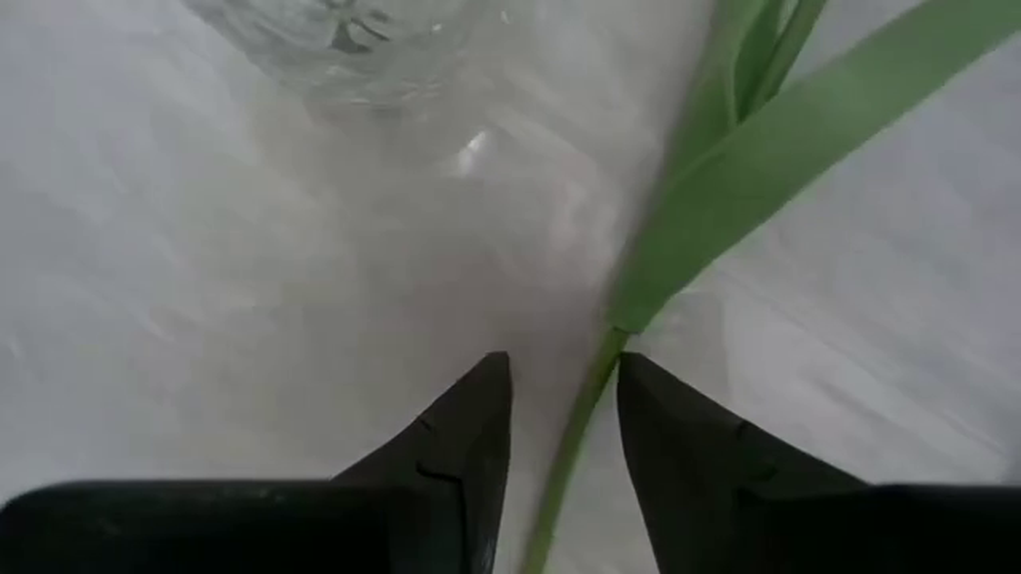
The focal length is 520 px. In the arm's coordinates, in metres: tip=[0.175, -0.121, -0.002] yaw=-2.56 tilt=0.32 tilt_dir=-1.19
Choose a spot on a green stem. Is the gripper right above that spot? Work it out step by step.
Green stem: at (614, 340)
Spot straight below the gripper: (567, 378)
Offset right in the image ≈ 0.010 m
Offset up in the image ≈ 0.009 m
Image right, in the arm's axes = (cos(yaw), sin(yaw)) = (cos(-2.56), sin(-2.56)) = (-0.836, -0.549)
Image up, in the arm's axes = (-sin(yaw), cos(yaw)) = (0.549, -0.836)
Move = offset right × image right + offset up × image up = 0.010 × (-0.836, -0.549) + 0.009 × (0.549, -0.836) = (-0.003, -0.013) m
Goal = tip + move = (0.175, -0.121) + (-0.003, -0.013) = (0.172, -0.134) m
Distance to move = √((-0.003)² + (-0.013)²) = 0.013 m
Lined up (within 0.02 m)? 0.013 < 0.02, so yes
